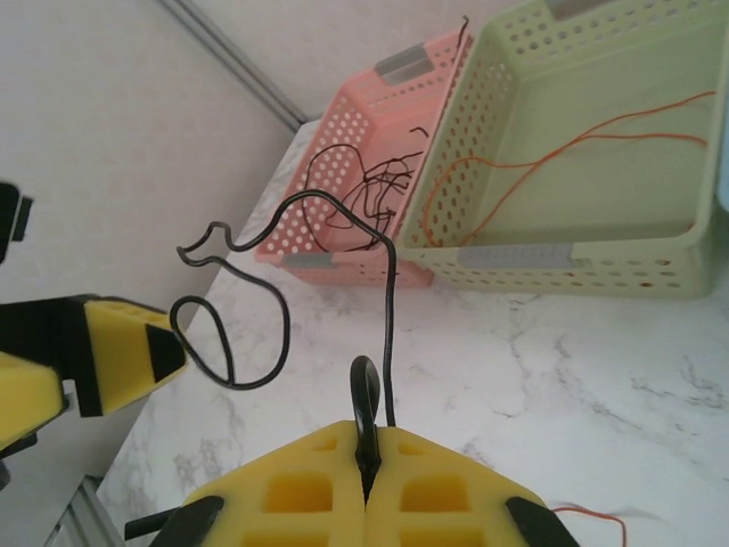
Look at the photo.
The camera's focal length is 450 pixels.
How far off is the spot at 334,403 from whoever took this picture? Answer in a sentence. Answer: The distance from the camera to the spot at 334,403 is 44.4 cm.
Pick the nearer of the spot at 136,64 and the spot at 551,416. Answer in a sentence. Answer: In the comparison between the spot at 136,64 and the spot at 551,416, the closer to the camera is the spot at 551,416.
What's the depth to the spot at 564,194? Answer in a sentence. Answer: The distance between the lens and the spot at 564,194 is 38.9 cm.
Is distance camera to the spot at 374,202 smaller than 92 cm? Answer: yes
What's the depth of the spot at 162,217 in this frame? Answer in a sentence. Answer: In camera coordinates, the spot at 162,217 has a depth of 75.6 cm.
